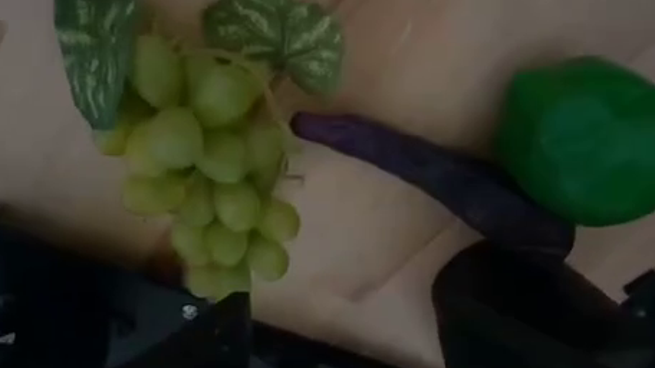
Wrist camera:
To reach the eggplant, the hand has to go right.
